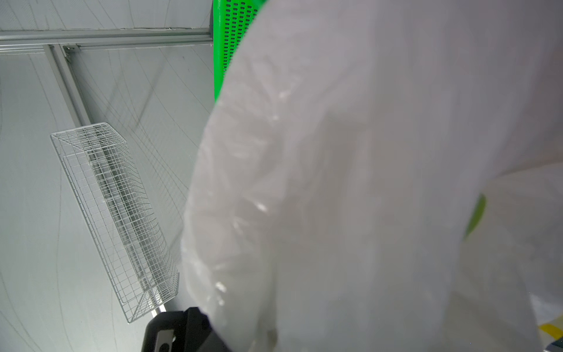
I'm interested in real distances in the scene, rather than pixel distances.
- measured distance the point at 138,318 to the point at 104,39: 69.1 centimetres
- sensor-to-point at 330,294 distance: 7.9 centimetres
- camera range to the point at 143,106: 57.4 centimetres
